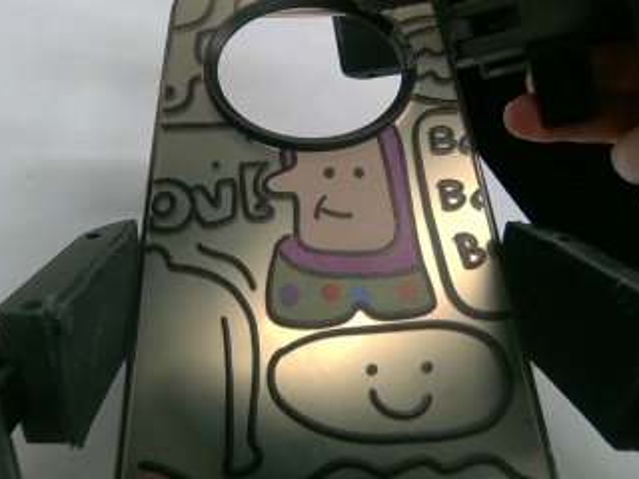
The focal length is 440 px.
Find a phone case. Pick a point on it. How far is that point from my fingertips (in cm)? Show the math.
Where the fingertips would meet: at (312, 247), depth ≈ 11.2 cm
Phone case: at (328, 364), depth ≈ 8.0 cm
Forward = object depth − fingertip depth = 8.0 − 11.2 = -3.2 cm
Right of the fingertips ≈ 0.0 cm
Down from the fingertips ≈ 2.1 cm
Straight-line distance = √(forward² + right² + down²) = √((-3.2)² + 0.0² + 2.1²) = 3.8 cm
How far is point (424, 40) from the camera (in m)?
0.124
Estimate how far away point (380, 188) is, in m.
0.094
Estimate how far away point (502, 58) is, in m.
0.163
